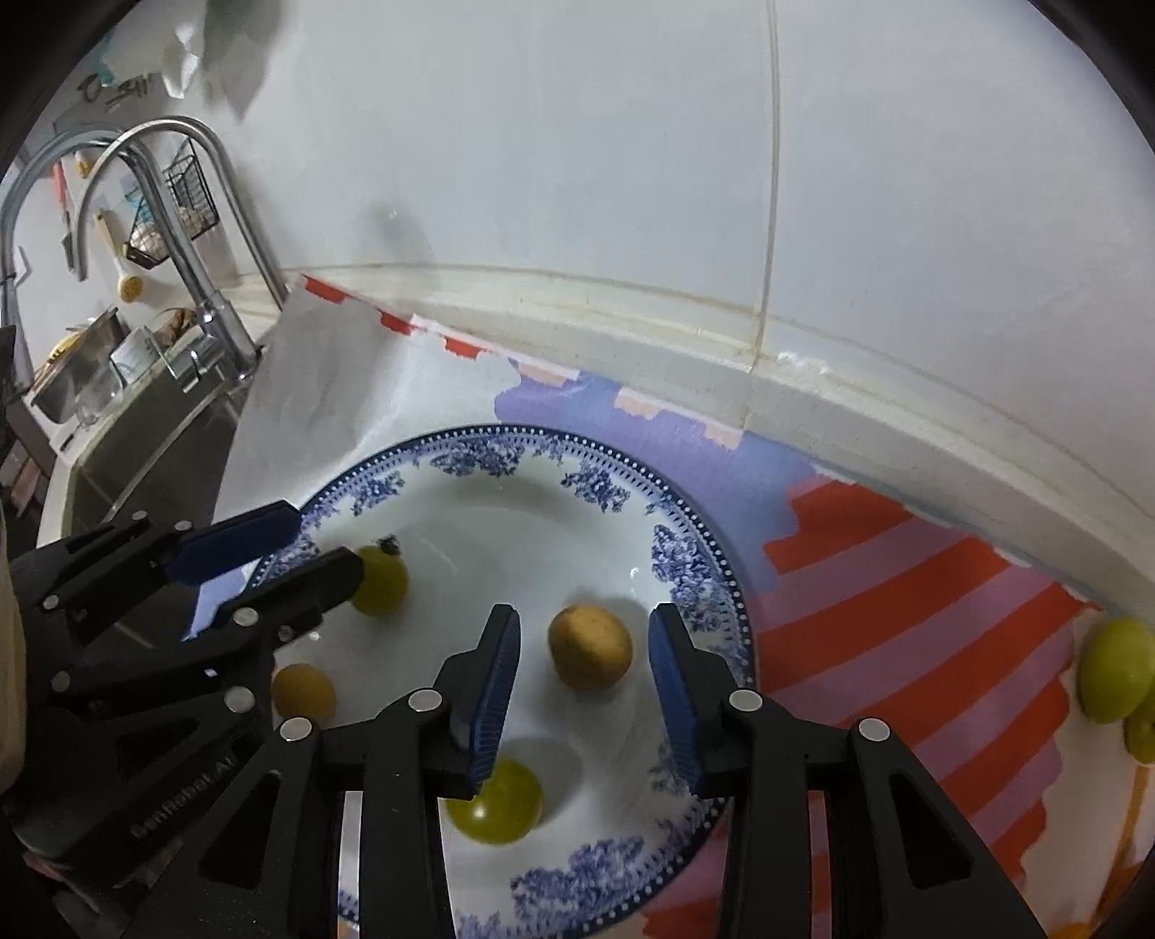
To be at the green fruit at column 503, row 813, must the plate at column 539, row 519 go farther from the camera or closer to it? Answer: closer
Hey, quick question: would the dull yellow-green fruit at column 591, row 647 be too wide for the gripper if the fingers open to 10 mm? Answer: Yes.
Measured from the camera, is the dull yellow-green fruit at column 591, row 647 closer or farther than the plate at column 539, row 519? Answer: closer
In this photo, would you say the dull yellow-green fruit at column 591, row 647 is down or up from the green fruit at column 503, row 813? Answer: up
in the picture, is the green fruit at column 503, row 813 down or up relative to the plate at column 539, row 519? Answer: down
